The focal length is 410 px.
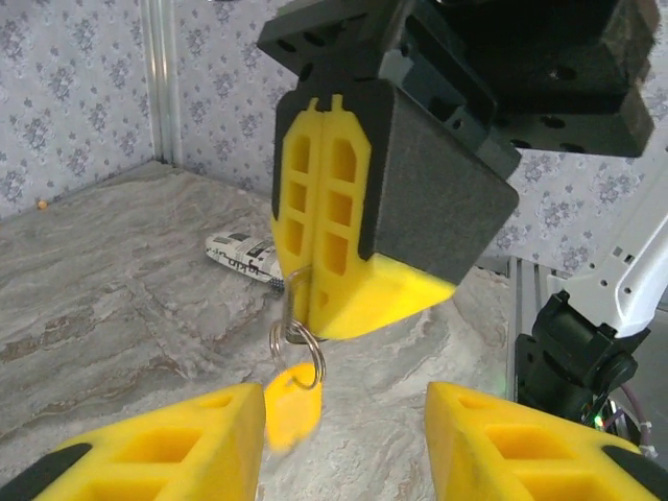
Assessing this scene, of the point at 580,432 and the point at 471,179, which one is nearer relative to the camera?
the point at 580,432

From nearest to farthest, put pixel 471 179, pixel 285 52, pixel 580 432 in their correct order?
pixel 580 432 → pixel 471 179 → pixel 285 52

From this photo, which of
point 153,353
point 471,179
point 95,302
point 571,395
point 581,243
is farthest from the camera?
point 581,243

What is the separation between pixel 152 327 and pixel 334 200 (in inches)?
17.14

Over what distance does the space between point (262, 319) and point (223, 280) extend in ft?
0.303

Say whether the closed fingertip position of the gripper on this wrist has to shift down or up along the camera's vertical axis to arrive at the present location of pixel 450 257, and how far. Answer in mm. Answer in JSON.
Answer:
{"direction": "up", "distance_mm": 33}

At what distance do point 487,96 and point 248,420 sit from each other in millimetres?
96

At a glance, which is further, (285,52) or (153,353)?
(153,353)

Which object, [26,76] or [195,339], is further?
[26,76]

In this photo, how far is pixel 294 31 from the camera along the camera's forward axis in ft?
0.383

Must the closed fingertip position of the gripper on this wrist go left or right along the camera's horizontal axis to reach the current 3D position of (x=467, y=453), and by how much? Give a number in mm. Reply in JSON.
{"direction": "right", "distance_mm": 19}

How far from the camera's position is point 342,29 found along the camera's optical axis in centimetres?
10.3

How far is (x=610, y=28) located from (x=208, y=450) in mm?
102

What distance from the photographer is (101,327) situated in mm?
459

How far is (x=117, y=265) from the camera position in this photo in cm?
54.9

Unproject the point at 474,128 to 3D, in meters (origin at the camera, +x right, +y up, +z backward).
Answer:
(0.036, 0.033, -0.109)

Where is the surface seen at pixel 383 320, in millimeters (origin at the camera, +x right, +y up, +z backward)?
(12, -19, -114)

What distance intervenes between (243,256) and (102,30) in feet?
1.537

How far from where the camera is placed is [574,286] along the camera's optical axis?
380mm

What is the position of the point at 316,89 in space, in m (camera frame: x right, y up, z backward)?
(-0.006, 0.042, -0.107)

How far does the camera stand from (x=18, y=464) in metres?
0.330

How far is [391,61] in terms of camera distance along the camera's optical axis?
0.088 meters

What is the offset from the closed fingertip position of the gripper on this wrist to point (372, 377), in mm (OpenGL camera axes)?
(36, -106, -367)

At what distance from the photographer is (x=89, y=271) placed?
0.529 metres

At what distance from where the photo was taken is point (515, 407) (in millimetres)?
76

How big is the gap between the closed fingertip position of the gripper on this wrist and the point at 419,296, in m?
0.034
